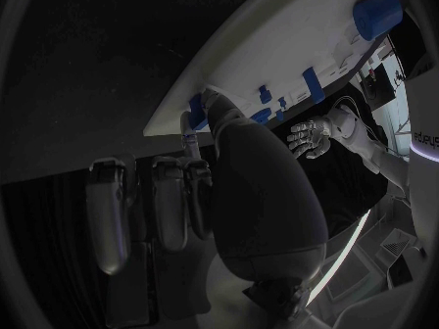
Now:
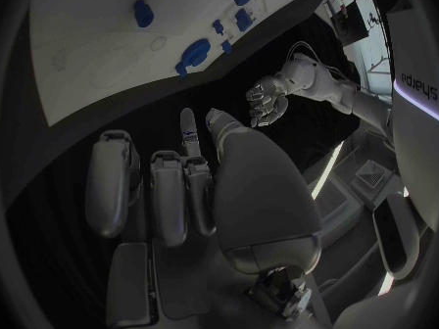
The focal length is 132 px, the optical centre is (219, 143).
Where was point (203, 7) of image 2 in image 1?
[285, 90]
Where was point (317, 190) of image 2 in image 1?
[339, 261]
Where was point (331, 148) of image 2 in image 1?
[358, 216]
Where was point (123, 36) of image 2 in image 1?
[234, 94]
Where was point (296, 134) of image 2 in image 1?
[324, 200]
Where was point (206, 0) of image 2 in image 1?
[289, 86]
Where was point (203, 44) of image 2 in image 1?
[269, 111]
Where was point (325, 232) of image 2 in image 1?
[343, 307]
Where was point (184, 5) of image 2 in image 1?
[279, 88]
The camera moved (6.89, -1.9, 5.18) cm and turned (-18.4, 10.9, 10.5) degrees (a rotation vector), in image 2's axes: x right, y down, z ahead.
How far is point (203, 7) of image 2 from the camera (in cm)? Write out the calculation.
In image 1: (285, 90)
Lens distortion: too large to triangulate
Depth by eye ≈ 11.6 cm
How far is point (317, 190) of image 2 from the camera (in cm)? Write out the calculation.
In image 1: (339, 261)
Lens distortion: too large to triangulate
Depth by eye ≈ 144.7 cm
